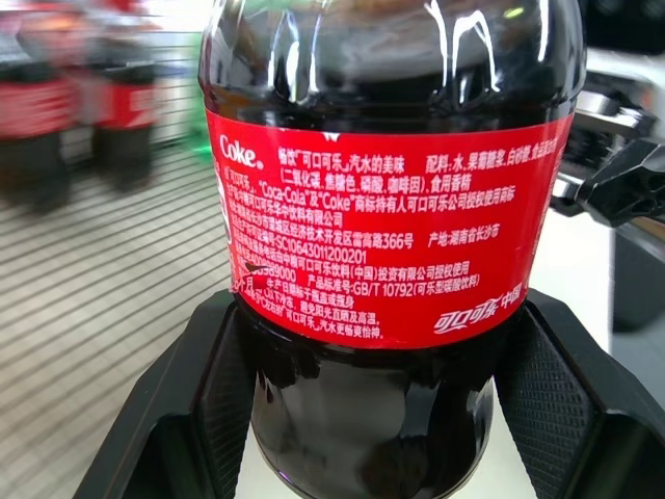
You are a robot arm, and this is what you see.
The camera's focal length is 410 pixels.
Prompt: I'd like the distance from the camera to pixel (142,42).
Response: 29.6cm

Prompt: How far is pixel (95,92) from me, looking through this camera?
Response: 27.8cm

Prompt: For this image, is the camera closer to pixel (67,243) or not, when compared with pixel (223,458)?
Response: No

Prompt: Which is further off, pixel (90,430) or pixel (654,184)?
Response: Pixel (90,430)

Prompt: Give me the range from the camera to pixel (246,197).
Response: 6.1cm

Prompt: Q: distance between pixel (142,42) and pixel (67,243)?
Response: 15.6cm

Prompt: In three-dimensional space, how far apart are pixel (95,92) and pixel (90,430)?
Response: 21.8cm

